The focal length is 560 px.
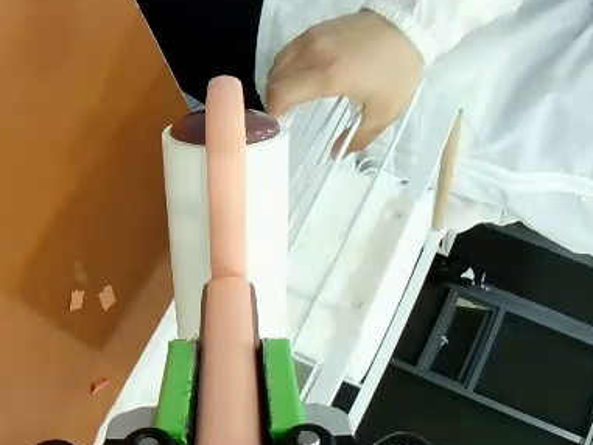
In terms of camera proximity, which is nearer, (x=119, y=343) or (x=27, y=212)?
(x=27, y=212)

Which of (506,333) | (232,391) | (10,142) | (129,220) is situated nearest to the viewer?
(232,391)

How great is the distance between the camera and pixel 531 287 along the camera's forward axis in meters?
5.154

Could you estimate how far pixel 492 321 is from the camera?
5.013 meters

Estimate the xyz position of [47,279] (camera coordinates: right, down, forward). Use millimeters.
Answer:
(-233, 54, 494)

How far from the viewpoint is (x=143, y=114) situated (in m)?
0.543

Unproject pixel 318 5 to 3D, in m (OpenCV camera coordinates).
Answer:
(0.029, -0.246, 0.612)

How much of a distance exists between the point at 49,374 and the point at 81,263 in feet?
0.411

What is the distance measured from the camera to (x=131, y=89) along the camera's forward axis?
513 mm

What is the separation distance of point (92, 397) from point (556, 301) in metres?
5.245

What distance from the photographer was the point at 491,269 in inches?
208.45

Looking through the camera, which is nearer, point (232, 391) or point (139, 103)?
point (232, 391)

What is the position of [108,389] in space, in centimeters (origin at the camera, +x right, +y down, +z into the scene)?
(-22.6, 20.6, 64.1)

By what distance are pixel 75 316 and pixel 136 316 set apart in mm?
109

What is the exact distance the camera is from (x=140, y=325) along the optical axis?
66.4 cm

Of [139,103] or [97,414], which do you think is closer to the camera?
[139,103]

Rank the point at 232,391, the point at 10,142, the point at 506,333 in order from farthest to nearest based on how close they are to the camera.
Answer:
the point at 506,333 > the point at 10,142 > the point at 232,391

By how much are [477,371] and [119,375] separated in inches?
183.90

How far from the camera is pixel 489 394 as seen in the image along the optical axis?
4696 millimetres

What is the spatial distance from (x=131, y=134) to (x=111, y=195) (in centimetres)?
6.4

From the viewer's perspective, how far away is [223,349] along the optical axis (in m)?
0.128

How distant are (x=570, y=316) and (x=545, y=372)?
61.6 cm

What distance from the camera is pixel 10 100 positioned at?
1.284 feet
